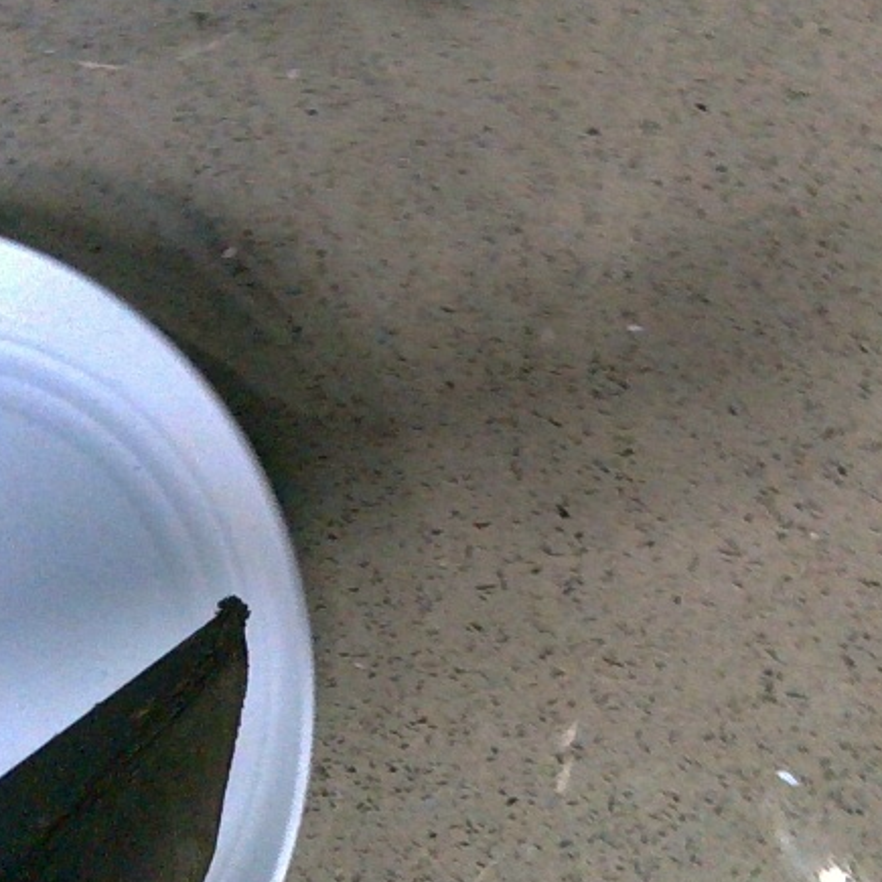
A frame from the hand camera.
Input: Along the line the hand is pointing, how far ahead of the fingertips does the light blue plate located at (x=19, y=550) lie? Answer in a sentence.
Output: To be level with the light blue plate located at (x=19, y=550), the gripper must still advance 85 mm.
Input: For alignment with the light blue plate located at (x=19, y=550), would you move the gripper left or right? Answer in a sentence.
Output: With respect to the fingers, the light blue plate located at (x=19, y=550) is located on the left.
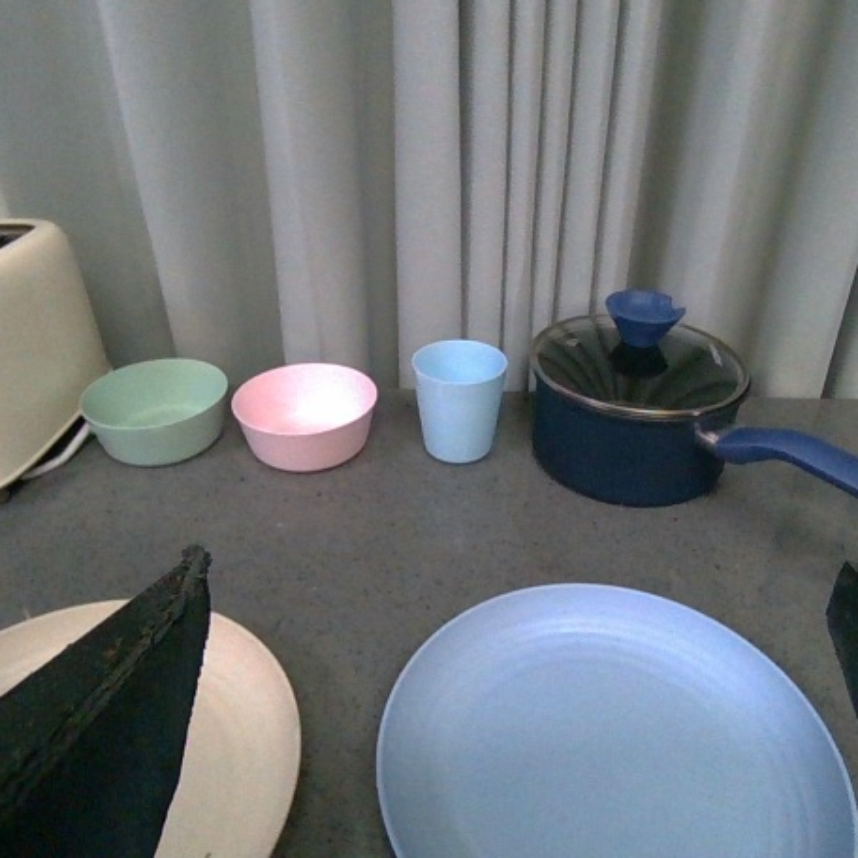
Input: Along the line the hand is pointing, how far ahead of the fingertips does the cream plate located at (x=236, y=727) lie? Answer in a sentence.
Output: To be level with the cream plate located at (x=236, y=727), the gripper must still advance 173 mm.
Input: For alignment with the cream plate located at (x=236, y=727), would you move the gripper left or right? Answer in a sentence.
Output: With respect to the fingers, the cream plate located at (x=236, y=727) is located on the left.
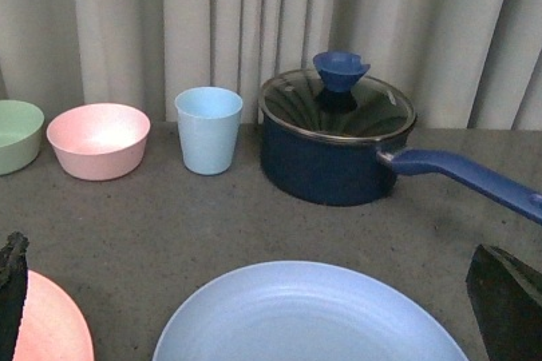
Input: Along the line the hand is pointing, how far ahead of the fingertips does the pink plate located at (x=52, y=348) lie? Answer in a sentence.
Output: To be level with the pink plate, the gripper must still advance 182 mm.
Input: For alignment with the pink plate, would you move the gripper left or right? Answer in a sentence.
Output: With respect to the fingers, the pink plate is located on the left.
